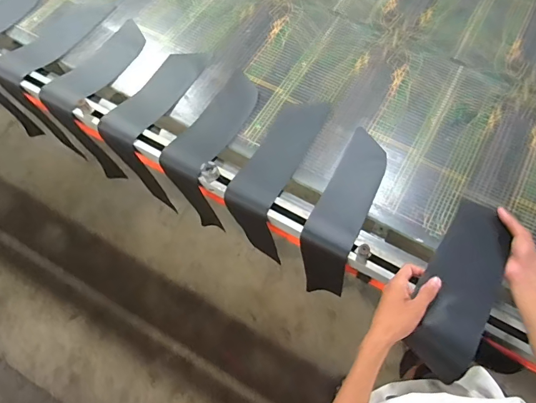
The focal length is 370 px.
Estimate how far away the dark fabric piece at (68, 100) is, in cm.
114.1
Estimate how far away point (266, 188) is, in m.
0.952
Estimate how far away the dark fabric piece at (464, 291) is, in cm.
61.6
